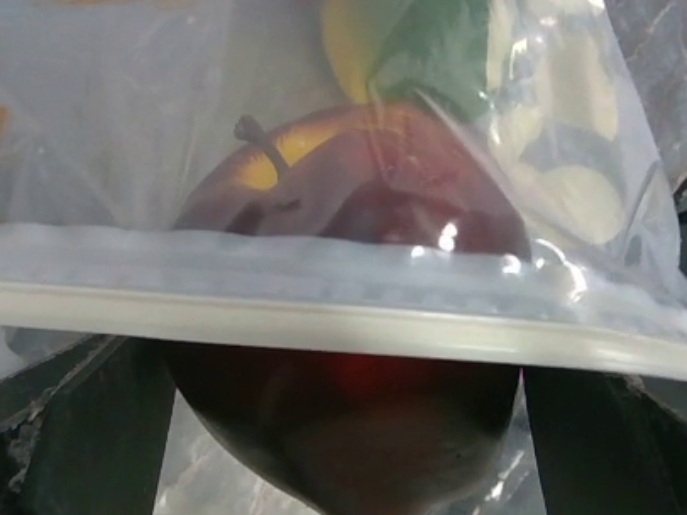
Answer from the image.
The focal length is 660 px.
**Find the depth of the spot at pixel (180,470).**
~21.1 centimeters

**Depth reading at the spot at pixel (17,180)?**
~16.3 centimeters

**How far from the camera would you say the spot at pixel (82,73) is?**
~16.8 centimeters

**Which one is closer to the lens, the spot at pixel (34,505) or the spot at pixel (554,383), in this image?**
The spot at pixel (34,505)

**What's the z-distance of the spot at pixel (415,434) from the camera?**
~10.6 centimeters

